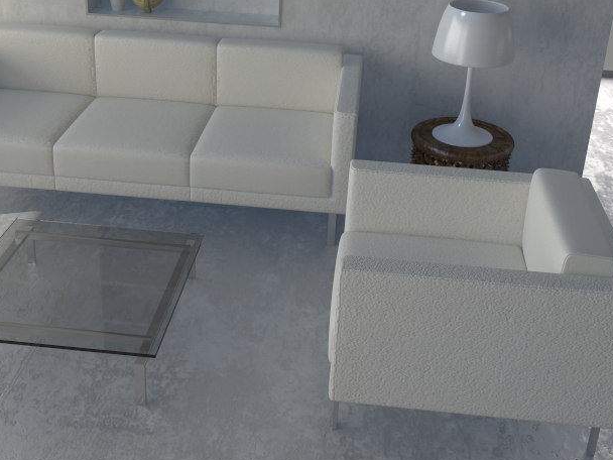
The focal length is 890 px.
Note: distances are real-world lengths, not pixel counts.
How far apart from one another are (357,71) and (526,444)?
1845mm

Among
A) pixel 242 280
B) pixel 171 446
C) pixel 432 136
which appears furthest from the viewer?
pixel 432 136

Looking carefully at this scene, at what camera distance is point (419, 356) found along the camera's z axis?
2490mm

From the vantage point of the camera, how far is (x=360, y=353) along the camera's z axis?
2.50m

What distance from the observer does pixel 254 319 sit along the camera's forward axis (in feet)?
10.6

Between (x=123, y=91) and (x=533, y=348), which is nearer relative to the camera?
(x=533, y=348)

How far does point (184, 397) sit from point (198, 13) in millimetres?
2162

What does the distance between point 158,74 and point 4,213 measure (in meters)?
0.92

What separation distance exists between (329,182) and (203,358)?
0.95 metres

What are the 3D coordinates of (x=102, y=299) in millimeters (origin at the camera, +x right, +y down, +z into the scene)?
(-670, 226, 2936)

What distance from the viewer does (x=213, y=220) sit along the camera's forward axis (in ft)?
12.7

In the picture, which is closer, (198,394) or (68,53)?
(198,394)

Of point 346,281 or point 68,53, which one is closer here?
point 346,281

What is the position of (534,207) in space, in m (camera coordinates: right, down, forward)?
(0.71, -0.07, 2.79)

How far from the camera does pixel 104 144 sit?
3.61m

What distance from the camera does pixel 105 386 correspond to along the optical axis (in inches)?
112

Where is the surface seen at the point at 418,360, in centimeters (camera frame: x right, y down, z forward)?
(31, 36, 250)

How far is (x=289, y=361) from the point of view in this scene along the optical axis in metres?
3.01

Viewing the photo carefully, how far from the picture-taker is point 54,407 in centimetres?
274

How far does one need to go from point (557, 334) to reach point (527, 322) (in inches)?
3.4

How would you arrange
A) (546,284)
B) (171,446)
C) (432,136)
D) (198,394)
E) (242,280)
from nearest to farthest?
(546,284) → (171,446) → (198,394) → (242,280) → (432,136)

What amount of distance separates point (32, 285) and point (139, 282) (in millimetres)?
353

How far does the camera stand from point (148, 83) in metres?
4.07
